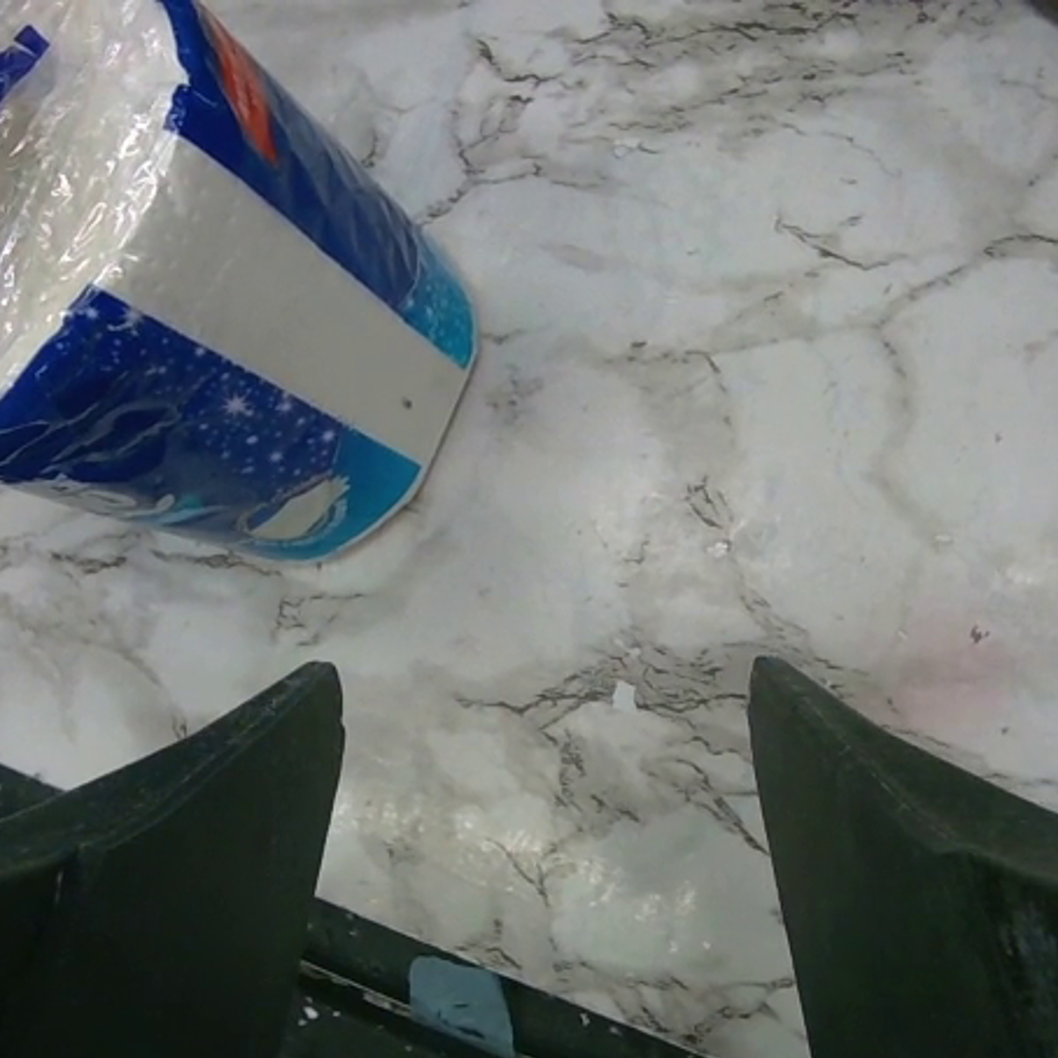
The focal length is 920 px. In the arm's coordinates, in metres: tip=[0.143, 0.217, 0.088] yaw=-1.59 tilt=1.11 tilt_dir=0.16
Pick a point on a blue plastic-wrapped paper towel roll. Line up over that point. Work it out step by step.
Blue plastic-wrapped paper towel roll: at (124, 292)
Spot straight below the gripper: (662, 708)
Gap right in the image ≈ -0.060 m
Gap up in the image ≈ 0.064 m
Image right, in the arm's axes = (cos(yaw), sin(yaw)) = (cos(-1.59), sin(-1.59)) = (-0.019, -1.000)
Image up, in the arm's axes = (-sin(yaw), cos(yaw)) = (1.000, -0.019)
Move = gap right · image right + gap up · image up = -0.060 · (-0.019, -1.000) + 0.064 · (1.000, -0.019) = (0.065, 0.059) m
New position = tip + move = (0.143, 0.217) + (0.065, 0.059) = (0.208, 0.276) m
Length of the move = √(0.065² + 0.059²) = 0.088 m
Lined up before the move (within 0.02 m)? 0.088 ≥ 0.02, so no
